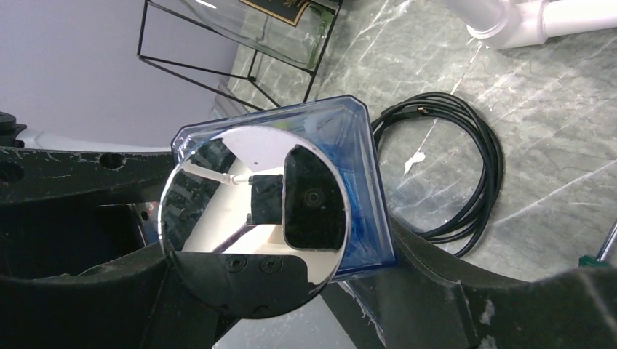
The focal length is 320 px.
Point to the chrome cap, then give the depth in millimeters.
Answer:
(252, 218), 83 millimeters

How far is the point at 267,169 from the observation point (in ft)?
0.276

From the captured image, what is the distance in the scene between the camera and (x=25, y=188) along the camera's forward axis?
10.8cm

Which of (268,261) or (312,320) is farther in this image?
(312,320)

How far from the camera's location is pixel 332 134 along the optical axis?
0.099 meters

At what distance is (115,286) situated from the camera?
5.9cm

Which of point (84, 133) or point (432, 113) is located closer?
point (432, 113)

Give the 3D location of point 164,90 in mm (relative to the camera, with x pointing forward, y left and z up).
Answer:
(684, 325, 180)

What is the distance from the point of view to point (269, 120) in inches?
3.87

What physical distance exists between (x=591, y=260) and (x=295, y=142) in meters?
0.259

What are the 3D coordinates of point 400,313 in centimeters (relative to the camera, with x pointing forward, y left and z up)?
(9.3, -2.6, -4.1)

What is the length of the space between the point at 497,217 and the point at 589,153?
0.279 feet

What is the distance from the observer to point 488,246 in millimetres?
291

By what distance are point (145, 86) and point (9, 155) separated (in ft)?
2.067

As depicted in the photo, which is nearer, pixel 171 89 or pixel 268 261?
pixel 268 261

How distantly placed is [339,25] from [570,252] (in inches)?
14.86

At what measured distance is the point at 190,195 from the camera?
8.4 cm

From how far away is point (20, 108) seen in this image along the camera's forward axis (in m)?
0.564
